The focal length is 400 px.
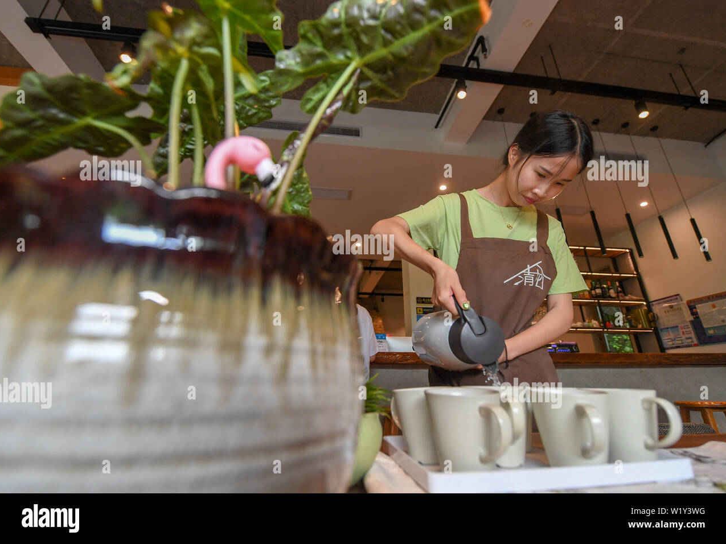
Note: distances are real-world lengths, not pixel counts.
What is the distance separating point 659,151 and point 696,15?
1.80m

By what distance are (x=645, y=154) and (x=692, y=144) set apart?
0.73m

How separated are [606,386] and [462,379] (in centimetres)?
197

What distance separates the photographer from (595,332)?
5978 mm

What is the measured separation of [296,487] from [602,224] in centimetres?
666

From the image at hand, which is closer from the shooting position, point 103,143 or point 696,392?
point 103,143

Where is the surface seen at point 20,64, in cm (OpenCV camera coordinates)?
(-276, -168, 324)

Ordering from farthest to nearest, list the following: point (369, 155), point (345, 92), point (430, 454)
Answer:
point (369, 155) → point (430, 454) → point (345, 92)

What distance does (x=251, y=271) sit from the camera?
0.22 m

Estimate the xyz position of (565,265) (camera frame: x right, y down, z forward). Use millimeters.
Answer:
(773, -25, 1530)

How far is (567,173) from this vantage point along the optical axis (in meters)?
1.37

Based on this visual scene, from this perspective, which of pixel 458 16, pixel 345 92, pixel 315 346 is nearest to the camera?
pixel 315 346

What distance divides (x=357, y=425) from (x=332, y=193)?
4.51m

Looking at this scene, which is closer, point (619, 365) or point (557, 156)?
point (557, 156)

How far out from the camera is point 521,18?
267 cm

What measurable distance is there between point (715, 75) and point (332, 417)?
509cm

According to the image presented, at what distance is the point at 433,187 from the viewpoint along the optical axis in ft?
15.1

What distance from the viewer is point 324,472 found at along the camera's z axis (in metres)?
0.24

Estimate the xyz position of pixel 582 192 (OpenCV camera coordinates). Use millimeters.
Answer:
(2604, -943, 4768)

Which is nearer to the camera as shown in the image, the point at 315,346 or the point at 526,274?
the point at 315,346

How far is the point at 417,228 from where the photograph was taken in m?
1.42

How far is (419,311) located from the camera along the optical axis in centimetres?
589

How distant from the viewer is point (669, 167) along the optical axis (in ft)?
14.7
